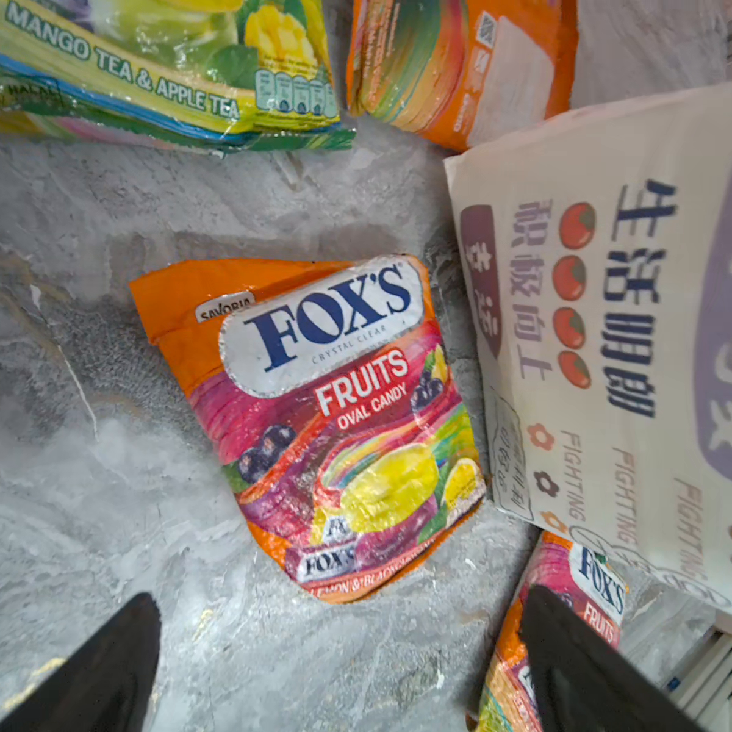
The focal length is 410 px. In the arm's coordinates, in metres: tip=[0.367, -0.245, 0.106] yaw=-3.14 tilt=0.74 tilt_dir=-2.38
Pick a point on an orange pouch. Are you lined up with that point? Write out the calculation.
Orange pouch: pixel (305, 352)
Going straight down, the gripper lands at: (241, 524)
Gap right in the picture ≈ 0.022 m
Gap up in the picture ≈ 0.059 m
Picture right, in the arm's axes = (cos(yaw), sin(yaw)) = (cos(-3.14), sin(-3.14)) = (-1.000, -0.002)
Picture up, in the arm's axes = (-sin(yaw), cos(yaw)) = (0.002, -1.000)
Move = gap right * picture right + gap up * picture up = 0.022 * (-1.000, -0.002) + 0.059 * (0.002, -1.000) = (-0.022, -0.059) m
Target = tip + move = (0.367, -0.245) + (-0.022, -0.059) = (0.345, -0.304) m
Distance to move = sqrt((-0.022)^2 + (-0.059)^2) = 0.063 m
Lined up (within 0.02 m)? 0.063 >= 0.02, so no
